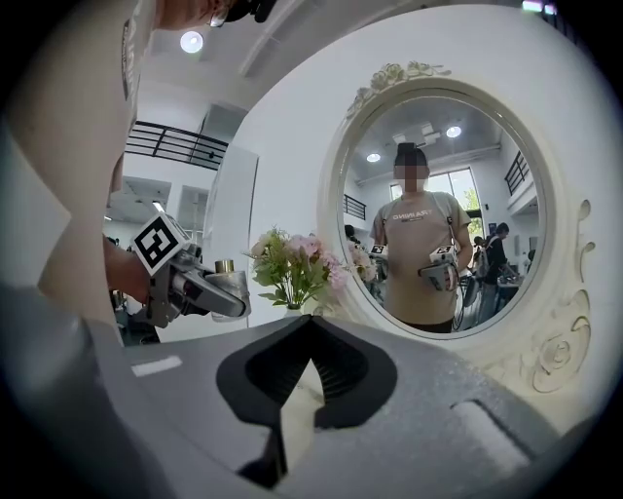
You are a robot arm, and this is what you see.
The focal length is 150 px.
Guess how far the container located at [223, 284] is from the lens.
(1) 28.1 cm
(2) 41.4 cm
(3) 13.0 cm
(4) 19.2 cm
(4) 19.2 cm
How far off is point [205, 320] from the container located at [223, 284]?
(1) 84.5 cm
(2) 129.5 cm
(1) 84.5 cm
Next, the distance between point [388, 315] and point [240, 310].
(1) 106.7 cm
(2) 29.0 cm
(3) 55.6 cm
(2) 29.0 cm
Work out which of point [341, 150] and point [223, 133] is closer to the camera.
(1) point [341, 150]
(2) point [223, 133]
(1) point [341, 150]
